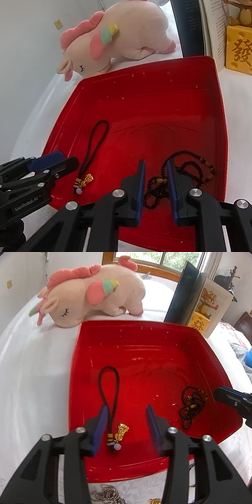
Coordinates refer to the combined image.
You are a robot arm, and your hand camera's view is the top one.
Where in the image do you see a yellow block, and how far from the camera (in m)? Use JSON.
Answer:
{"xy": [244, 53], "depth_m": 0.183}

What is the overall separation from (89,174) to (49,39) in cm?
140.9

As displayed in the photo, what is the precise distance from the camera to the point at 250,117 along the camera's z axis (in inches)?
6.45

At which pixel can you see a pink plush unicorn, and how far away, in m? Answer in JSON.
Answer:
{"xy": [120, 31], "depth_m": 0.288}

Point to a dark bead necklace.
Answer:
[190,168]

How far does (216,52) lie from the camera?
19.8cm

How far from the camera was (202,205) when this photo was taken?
2.36 inches

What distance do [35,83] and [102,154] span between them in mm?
1195

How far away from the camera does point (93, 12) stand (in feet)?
4.457

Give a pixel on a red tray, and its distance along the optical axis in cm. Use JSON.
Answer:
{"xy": [155, 66], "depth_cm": 22.1}

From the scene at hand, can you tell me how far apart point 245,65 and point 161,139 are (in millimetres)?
205

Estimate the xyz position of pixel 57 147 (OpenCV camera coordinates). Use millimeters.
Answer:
(-121, 36, 250)

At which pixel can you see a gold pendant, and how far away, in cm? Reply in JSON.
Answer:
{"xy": [94, 149], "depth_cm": 26.2}

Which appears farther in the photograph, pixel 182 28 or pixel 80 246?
pixel 182 28

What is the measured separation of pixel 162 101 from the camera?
0.255 meters

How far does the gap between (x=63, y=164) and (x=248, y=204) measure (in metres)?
0.178

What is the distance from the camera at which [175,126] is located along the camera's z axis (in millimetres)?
217

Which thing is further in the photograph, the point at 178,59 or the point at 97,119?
the point at 97,119

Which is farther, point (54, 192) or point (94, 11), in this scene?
point (94, 11)

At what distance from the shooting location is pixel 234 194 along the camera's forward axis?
0.422 feet

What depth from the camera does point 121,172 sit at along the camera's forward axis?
0.714 ft

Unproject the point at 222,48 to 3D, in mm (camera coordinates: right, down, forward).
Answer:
(160, -136, 205)
